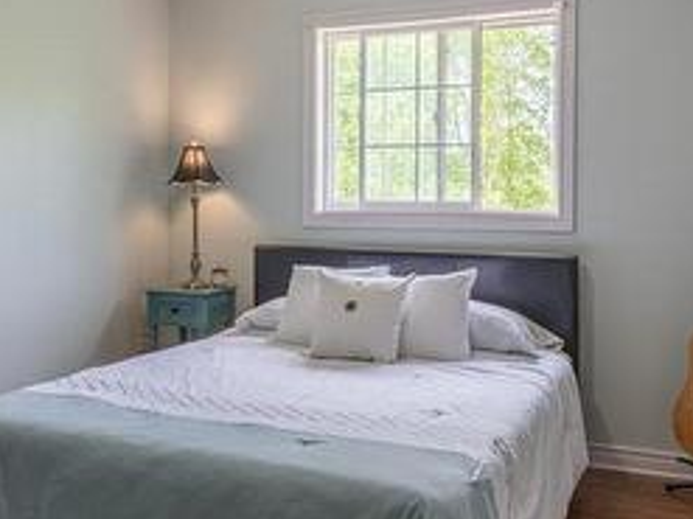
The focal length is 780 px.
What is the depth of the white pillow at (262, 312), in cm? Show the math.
Endpoints: (234, 326), (284, 305)
Physical size ≈ 25.5 cm
Size in the image = sqrt((284 - 234)^2 + (326 - 305)^2) = 54 px
Distance from the camera = focal length * physical size / size in the image = 780 * 25.5 / 54 = 368.3 cm
